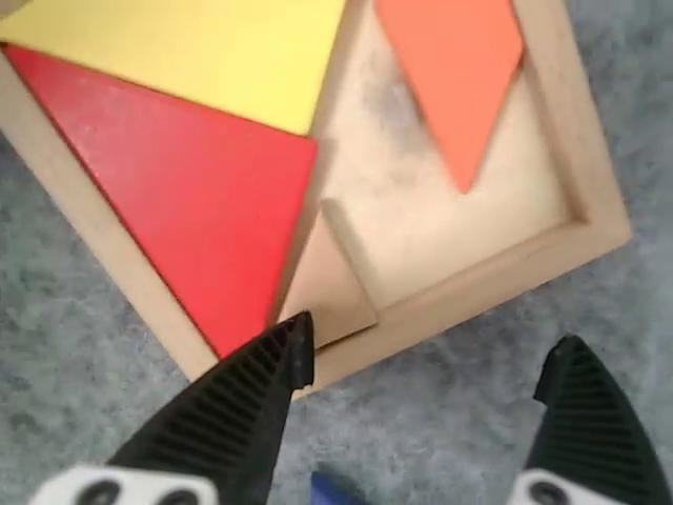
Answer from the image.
How far does the camera sit from the yellow triangle at [211, 43] (centimeters)?

10.1 centimetres

How far does the orange parallelogram at [452, 63] lie from the point of view of this shot (centimeters)?

10.6 centimetres

camera to the small tan triangle at [328, 287] distance pls
Report lengths in centimeters.

12.6 centimetres

Let me know the depth of the red triangle at [180, 179]. Report lengths in centimeters.

11.0 centimetres

how far between the red triangle at [180, 179] and the orange parallelogram at [452, 63]
Report lengths in centimeters.

6.7 centimetres

How far is it from the square wooden tray at [478, 278] over to the grey carpet at [631, 138] (centimeters)?

5.3 centimetres

From the camera's point of view, which is nearer: pixel [350, 227] or pixel [439, 38]?

pixel [439, 38]

